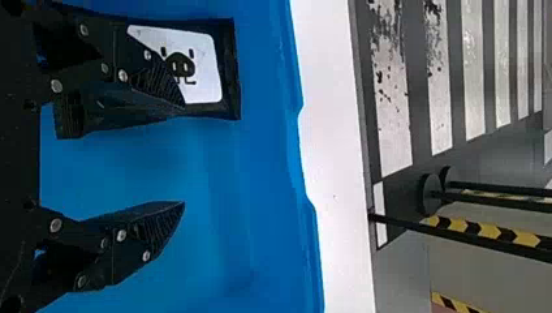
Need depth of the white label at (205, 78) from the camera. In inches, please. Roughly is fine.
9in

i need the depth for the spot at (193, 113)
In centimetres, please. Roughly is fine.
23cm

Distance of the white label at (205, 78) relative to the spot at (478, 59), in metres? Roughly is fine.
3.47m

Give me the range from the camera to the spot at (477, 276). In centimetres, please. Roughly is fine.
198cm

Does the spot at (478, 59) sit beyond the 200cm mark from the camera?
Yes

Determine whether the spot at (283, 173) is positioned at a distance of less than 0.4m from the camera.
Yes

